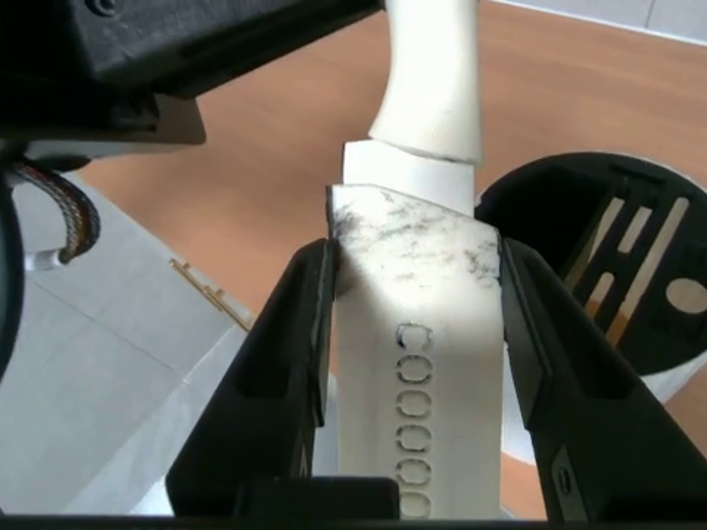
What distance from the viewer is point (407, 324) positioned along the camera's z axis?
0.122m

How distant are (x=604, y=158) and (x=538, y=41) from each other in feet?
1.756

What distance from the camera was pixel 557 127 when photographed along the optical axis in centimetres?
60.6

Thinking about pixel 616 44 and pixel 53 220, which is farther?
pixel 53 220

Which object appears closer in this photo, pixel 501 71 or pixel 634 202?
pixel 634 202

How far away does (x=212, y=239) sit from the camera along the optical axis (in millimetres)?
639

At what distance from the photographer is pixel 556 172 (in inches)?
11.19

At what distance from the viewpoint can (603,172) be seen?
27.7 centimetres

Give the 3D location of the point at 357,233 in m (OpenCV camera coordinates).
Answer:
(0.001, -0.009, 0.130)

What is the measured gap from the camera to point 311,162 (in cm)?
67.8

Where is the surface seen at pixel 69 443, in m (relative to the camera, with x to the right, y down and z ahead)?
(-0.701, 0.444, 1.216)

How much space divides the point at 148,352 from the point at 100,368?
115 millimetres

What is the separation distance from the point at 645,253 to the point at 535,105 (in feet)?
1.472

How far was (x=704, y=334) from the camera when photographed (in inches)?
8.90

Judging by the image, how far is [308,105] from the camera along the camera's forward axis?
758 millimetres

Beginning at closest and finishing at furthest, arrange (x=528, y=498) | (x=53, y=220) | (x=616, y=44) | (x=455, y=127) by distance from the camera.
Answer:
(x=455, y=127) → (x=528, y=498) → (x=616, y=44) → (x=53, y=220)

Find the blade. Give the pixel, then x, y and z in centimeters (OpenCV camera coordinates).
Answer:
(419,295), at (1.7, 0.8, 12.4)

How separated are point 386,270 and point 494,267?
28mm
